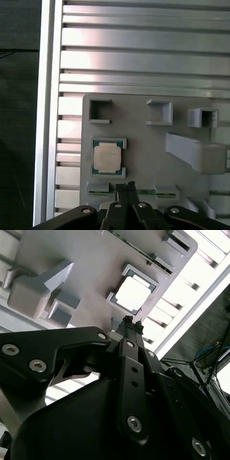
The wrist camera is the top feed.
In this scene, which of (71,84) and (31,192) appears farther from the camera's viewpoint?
(31,192)

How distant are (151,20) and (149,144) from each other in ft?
0.70

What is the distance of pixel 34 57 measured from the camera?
120.0 centimetres

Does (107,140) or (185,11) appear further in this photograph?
(185,11)

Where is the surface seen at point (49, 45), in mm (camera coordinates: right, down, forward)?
(-113, -120, 330)

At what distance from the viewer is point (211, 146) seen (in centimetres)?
17.9

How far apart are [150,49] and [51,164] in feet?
0.85

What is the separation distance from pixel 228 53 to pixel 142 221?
33.8 cm

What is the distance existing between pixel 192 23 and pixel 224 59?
82 mm

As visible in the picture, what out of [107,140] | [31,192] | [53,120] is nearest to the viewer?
[107,140]

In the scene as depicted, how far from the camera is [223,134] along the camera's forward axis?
0.33 meters

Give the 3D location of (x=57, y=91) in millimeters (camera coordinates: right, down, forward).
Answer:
(-99, -40, 327)

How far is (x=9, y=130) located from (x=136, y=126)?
1.12 m

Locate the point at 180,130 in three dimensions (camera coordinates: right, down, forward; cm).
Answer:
(11.0, 2.5, 31.9)

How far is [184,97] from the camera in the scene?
32.1 cm

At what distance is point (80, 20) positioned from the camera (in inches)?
13.00

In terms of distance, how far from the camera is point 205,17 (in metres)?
0.33

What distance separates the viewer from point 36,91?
3.914 ft

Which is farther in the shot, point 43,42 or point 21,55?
point 21,55

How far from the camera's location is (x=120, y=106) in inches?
12.58

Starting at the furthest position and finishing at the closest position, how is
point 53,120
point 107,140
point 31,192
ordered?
point 31,192
point 53,120
point 107,140

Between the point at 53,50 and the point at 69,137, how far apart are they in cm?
15.4

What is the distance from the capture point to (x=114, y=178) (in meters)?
0.32
